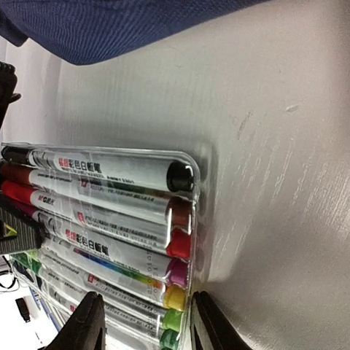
How far back from the lens is the point at (67, 307), in cm?

12.6

Estimate the distance between the camera and the point at (120, 102). [cm]

11.8

Quick one: depth of the point at (234, 168), in cm?

7.8

How long would a straight line from the point at (184, 196) to the point at (75, 79) be, in cm?

11.9

